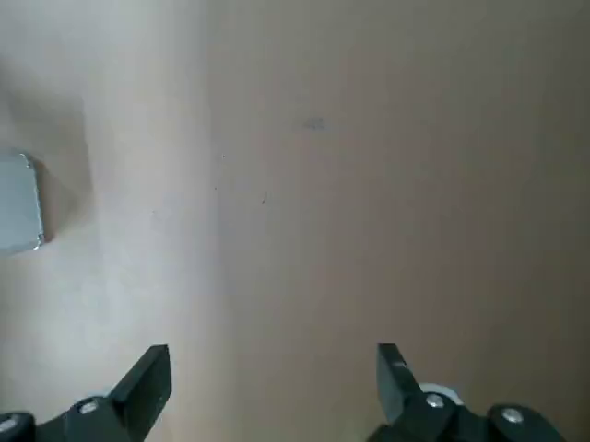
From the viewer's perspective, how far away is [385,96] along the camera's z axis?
1.936 feet

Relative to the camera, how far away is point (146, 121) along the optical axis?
23.60 inches

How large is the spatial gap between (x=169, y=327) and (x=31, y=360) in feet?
0.884

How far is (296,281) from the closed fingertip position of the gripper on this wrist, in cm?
48.0

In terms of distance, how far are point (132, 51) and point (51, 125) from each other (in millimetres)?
189

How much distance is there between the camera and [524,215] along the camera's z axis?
24.14 inches

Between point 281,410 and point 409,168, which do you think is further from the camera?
point 281,410

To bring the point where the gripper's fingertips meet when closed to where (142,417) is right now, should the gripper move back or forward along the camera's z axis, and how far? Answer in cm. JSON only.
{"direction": "back", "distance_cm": 3.9}

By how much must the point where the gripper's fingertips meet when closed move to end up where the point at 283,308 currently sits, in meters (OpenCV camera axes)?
(-0.014, 0.099, 0.484)

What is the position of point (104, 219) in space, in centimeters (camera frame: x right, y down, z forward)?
(-33.6, -0.5, 62.2)

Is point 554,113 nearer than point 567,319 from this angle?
Yes

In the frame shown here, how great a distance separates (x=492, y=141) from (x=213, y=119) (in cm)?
47.2

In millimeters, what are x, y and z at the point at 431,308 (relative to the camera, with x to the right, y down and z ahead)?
(243, 153, 636)

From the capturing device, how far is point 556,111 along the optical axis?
0.591 meters

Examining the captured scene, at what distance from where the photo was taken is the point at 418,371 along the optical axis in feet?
2.140

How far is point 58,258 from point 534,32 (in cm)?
89.4

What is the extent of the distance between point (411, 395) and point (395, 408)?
0.016 metres

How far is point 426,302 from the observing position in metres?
0.635

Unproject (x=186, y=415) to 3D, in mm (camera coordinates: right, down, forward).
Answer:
(-207, 366, 670)

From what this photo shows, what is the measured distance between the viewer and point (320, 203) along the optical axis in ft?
2.016

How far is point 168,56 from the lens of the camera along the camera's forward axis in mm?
585

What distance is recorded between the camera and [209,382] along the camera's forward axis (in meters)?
0.660

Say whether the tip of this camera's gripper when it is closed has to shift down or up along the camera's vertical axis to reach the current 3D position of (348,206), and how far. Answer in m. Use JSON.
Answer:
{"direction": "up", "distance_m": 0.082}

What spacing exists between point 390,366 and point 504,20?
66.2 centimetres

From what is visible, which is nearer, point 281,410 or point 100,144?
point 100,144
